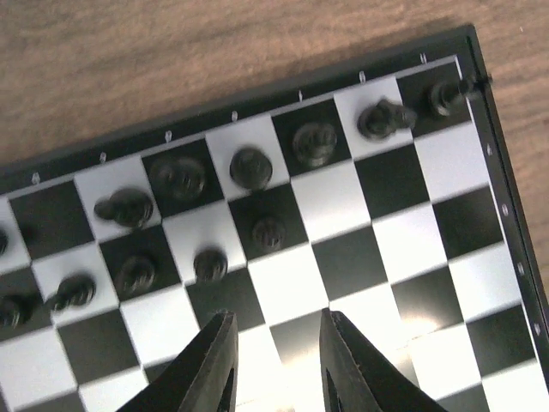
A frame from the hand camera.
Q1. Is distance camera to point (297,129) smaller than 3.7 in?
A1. No.

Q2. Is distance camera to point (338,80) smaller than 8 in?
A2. Yes.

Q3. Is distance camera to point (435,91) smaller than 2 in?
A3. No.

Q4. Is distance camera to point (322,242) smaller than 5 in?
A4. No.

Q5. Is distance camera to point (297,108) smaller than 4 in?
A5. No.

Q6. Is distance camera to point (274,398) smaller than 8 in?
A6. Yes.

